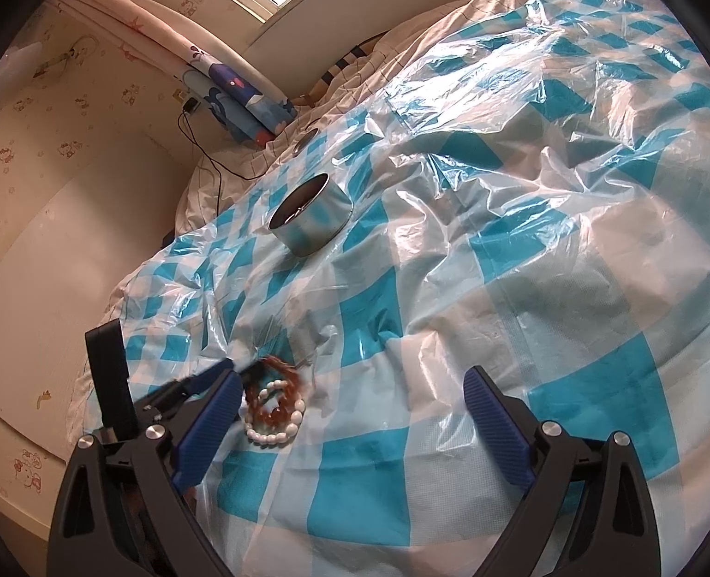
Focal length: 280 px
### Give the pixel coordinates of a round metal tin.
(313, 221)

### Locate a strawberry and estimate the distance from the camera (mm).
no strawberry in this image

